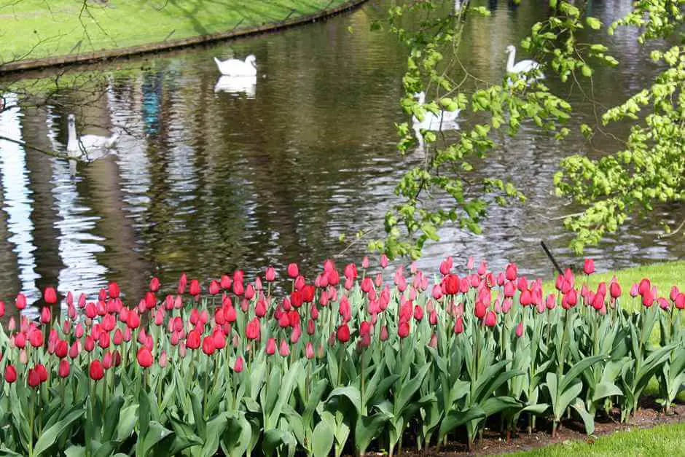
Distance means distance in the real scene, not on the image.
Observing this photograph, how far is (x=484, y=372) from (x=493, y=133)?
1825 centimetres

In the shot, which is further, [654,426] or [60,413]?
[654,426]

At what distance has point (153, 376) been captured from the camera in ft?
22.5

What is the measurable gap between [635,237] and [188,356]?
37.0ft

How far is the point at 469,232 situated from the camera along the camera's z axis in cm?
1702

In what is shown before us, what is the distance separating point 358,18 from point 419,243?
150 feet

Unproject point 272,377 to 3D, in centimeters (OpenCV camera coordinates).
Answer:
(-42, 89, 665)

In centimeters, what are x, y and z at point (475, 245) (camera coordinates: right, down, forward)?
(196, 25, 1639)

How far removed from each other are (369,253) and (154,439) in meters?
10.2

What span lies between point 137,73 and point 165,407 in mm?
28687

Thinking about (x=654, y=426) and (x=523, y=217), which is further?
(x=523, y=217)

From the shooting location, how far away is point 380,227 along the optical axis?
17281mm

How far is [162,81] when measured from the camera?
32469 millimetres

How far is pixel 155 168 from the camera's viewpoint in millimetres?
21438

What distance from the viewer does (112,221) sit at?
1753cm

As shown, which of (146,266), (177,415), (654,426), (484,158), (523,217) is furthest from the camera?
(484,158)

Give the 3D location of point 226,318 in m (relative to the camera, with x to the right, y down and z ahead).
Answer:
(-0.72, 0.57, 6.96)

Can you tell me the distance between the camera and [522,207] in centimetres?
1848

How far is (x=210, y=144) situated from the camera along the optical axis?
23.4m

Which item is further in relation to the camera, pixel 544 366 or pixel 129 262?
pixel 129 262

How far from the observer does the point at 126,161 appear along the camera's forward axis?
22219mm

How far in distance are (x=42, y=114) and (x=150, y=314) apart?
20.4 m

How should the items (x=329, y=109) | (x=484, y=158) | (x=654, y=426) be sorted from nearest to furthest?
(x=654, y=426) < (x=484, y=158) < (x=329, y=109)
